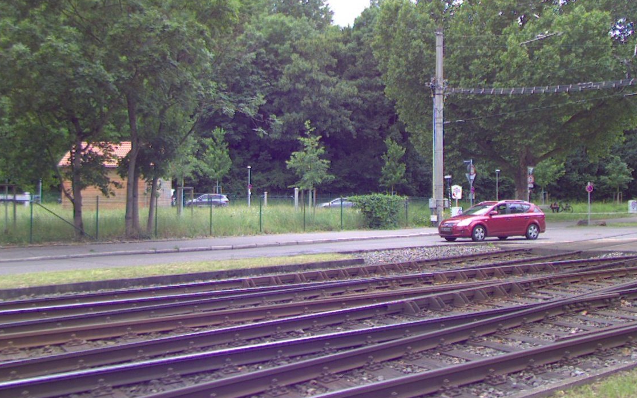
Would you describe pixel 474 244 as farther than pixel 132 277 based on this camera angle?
Yes

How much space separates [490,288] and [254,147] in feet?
173

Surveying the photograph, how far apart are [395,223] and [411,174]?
121ft

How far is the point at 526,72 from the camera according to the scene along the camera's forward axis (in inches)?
1469

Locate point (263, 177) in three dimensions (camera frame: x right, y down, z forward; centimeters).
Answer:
(-584, -226, 5938)

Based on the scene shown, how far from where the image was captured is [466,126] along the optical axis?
43.8 metres

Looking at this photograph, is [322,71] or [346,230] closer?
[346,230]

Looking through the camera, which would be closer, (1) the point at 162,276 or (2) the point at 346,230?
(1) the point at 162,276

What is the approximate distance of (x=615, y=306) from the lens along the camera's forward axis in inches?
334

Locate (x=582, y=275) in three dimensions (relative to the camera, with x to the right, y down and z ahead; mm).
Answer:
(5262, 1474, 11568)

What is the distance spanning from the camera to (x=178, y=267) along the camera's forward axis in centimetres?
1065

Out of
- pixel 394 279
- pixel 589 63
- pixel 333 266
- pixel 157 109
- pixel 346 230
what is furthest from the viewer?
pixel 589 63

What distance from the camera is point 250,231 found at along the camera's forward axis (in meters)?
24.1

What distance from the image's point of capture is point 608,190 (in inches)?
2705

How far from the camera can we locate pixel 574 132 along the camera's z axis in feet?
142

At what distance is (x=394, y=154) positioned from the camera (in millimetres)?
56957

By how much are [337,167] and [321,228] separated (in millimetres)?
36951

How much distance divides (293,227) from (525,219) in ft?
32.6

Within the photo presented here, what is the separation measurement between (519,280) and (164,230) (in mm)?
15374

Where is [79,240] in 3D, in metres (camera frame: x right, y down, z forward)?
(-8.29, 1.38, 19.13)

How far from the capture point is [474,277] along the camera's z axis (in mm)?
10069

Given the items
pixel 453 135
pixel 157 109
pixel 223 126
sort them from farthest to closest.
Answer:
pixel 223 126
pixel 453 135
pixel 157 109

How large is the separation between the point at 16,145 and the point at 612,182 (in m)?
67.2
